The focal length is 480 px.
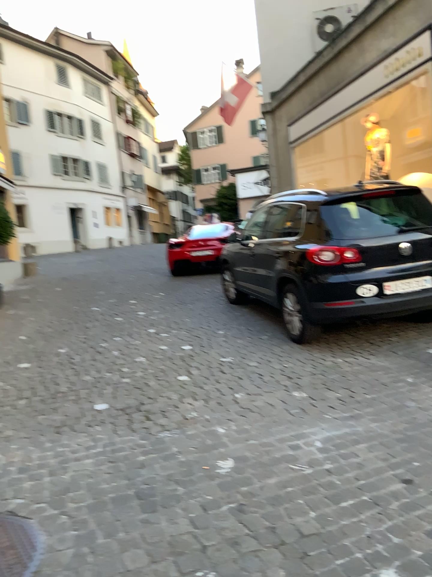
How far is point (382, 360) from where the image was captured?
14.5 feet

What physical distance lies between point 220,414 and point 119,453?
32.7 inches

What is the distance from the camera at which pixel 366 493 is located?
7.77 feet

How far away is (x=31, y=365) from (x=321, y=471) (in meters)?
3.41

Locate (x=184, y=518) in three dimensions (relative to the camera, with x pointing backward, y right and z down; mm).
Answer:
(-2219, -141, 1093)

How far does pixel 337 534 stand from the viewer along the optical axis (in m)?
2.07

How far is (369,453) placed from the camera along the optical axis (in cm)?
276

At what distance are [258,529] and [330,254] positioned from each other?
3.11 metres

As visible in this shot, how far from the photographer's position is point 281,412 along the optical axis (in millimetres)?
3418

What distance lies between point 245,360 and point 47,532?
2.79 metres

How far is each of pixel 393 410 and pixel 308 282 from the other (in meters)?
1.76

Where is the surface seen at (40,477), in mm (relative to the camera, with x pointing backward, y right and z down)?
(-2652, -966, 1082)

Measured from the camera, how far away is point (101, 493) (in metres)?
2.45

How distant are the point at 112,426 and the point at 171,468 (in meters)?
0.78

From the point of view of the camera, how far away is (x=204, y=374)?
4406mm

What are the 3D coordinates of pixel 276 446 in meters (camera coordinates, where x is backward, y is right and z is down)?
(-2.91, 0.37, 0.99)

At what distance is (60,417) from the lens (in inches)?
139

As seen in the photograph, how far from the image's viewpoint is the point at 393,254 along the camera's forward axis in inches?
186
